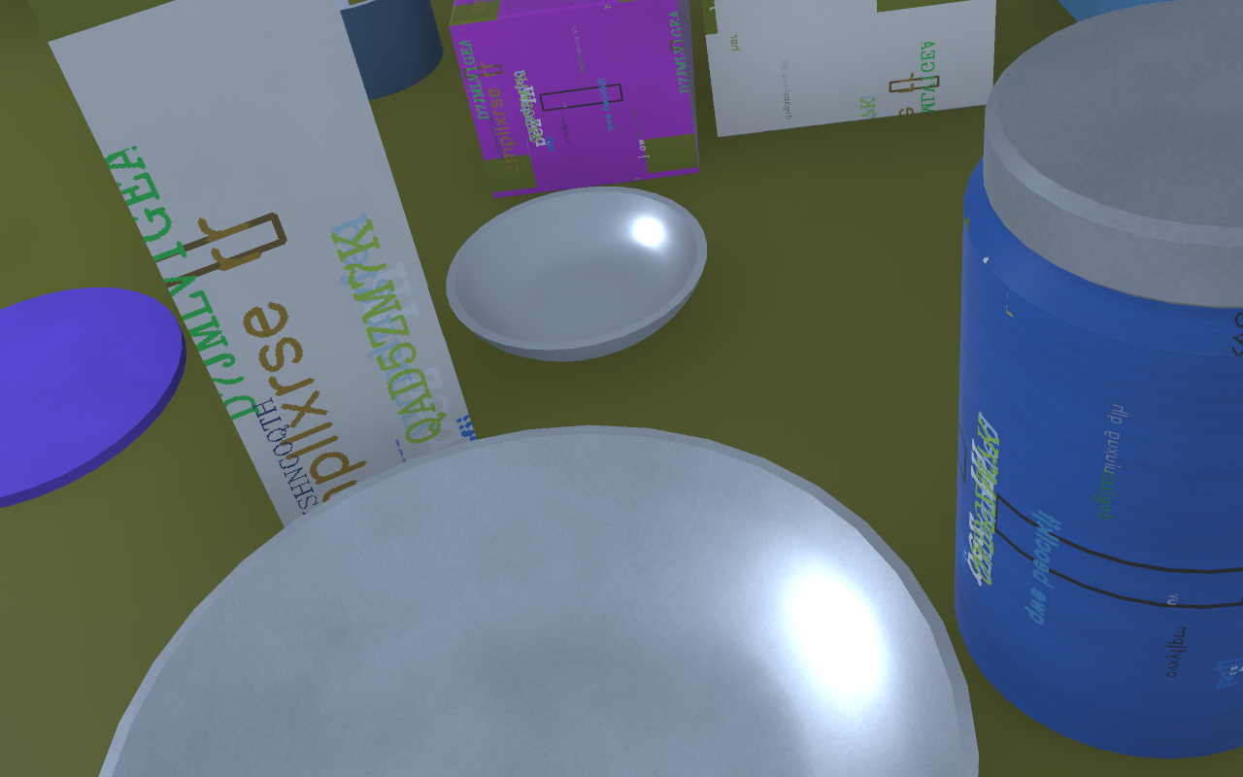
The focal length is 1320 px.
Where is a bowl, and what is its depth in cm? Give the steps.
Position in the image: (577, 272)
Edge pixels: (448, 298), (706, 250)
Apparent span = √((706 - 448)² + (298 - 250)²) = 262 px
True span ≈ 7.9 cm
Distance = focal length · true span / apparent span = 1320 · 7.9 / 262 = 39.8 cm
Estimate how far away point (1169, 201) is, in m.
0.195
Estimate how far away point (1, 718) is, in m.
0.333
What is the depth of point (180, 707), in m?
0.294
